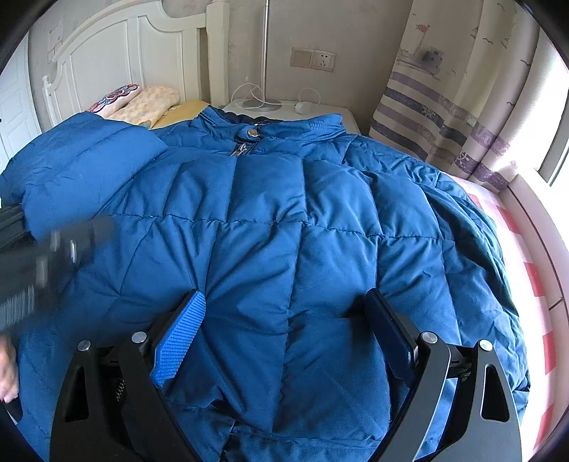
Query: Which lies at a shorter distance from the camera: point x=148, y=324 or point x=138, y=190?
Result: point x=148, y=324
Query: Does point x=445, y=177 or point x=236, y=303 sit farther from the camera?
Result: point x=445, y=177
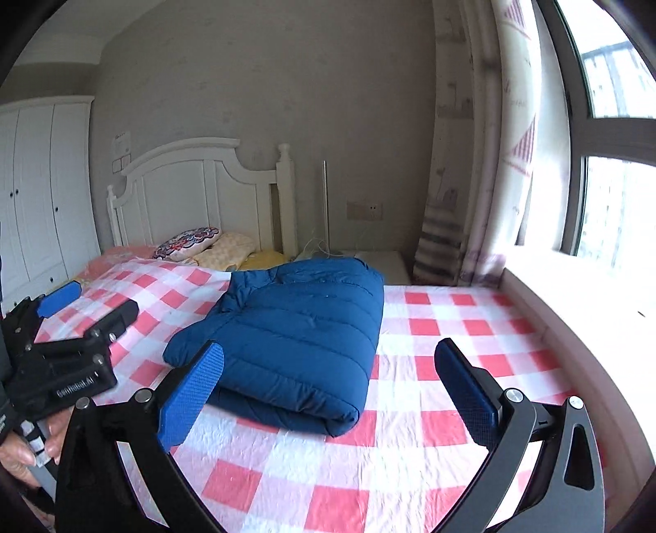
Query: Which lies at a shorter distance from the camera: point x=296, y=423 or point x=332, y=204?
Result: point x=296, y=423
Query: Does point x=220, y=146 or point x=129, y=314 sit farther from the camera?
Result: point x=220, y=146
